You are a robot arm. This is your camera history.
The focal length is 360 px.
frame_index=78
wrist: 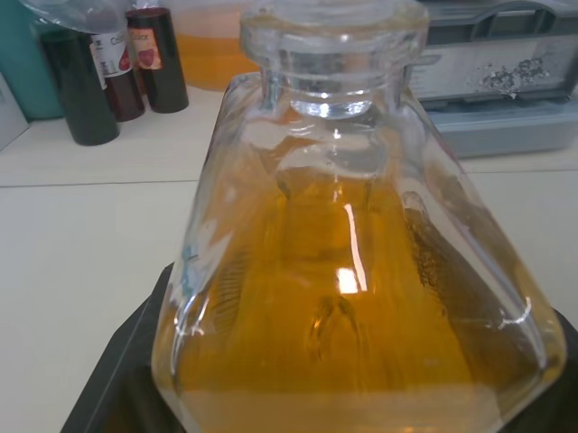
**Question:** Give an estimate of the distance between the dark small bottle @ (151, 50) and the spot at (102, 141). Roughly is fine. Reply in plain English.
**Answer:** Straight-line distance, the dark small bottle @ (151, 50) to the spot at (102, 141): 4 in.

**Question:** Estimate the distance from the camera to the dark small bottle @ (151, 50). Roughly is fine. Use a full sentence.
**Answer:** In camera coordinates, the dark small bottle @ (151, 50) has a depth of 12 in.

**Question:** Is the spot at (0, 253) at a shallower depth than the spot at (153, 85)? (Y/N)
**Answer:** Y.

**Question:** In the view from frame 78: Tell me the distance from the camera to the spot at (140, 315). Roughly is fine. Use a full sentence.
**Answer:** The scene depth at the spot at (140, 315) is 3 in.

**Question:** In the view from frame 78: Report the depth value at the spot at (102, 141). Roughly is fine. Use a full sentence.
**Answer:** Judging by eye, the spot at (102, 141) is 12 in from the camera.

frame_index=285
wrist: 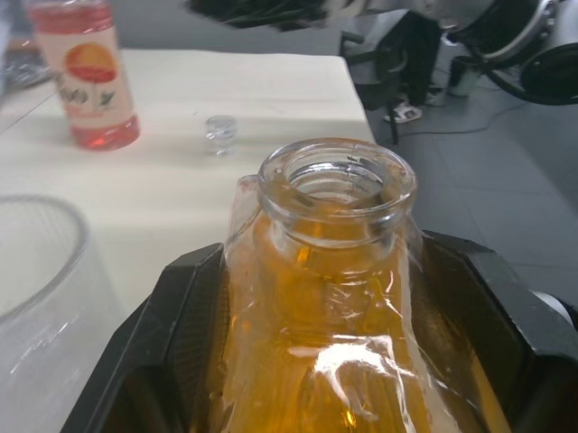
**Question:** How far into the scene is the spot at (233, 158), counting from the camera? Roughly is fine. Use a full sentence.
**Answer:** Along the camera's viewing axis, the spot at (233, 158) is 13 in out.

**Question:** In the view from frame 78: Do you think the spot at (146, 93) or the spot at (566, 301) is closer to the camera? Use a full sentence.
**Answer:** Of the spot at (566, 301) and the spot at (146, 93), the one nearer the lens is the spot at (566, 301).

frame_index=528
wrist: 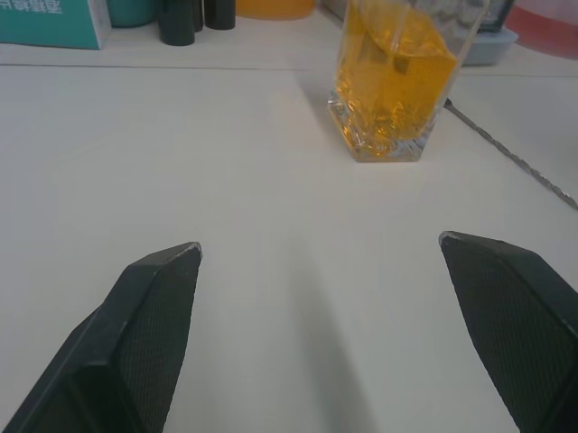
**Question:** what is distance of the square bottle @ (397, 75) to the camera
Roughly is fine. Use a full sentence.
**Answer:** The distance from the camera to the square bottle @ (397, 75) comes out to 9 in.

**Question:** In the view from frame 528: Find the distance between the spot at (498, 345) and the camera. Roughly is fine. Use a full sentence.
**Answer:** The estimated depth of the spot at (498, 345) from the camera is 3 in.

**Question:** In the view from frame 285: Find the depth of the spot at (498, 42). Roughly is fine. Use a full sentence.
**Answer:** The depth of the spot at (498, 42) is 11 in.

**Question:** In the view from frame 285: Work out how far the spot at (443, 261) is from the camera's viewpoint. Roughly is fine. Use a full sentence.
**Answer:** In camera coordinates, the spot at (443, 261) has a depth of 3 in.

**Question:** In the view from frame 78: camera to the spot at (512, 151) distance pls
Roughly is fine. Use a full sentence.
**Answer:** Measured from the camera, the spot at (512, 151) is 11 in away.

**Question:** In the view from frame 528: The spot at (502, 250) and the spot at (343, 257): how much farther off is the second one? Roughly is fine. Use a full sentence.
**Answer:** Measured from the camera, the spot at (343, 257) sits behind the spot at (502, 250) by 4 in.

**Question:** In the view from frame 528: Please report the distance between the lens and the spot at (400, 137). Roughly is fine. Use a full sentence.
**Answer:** From the lens, the spot at (400, 137) is about 10 in away.

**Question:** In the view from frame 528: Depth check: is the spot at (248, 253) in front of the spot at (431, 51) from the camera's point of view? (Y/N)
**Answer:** Y.

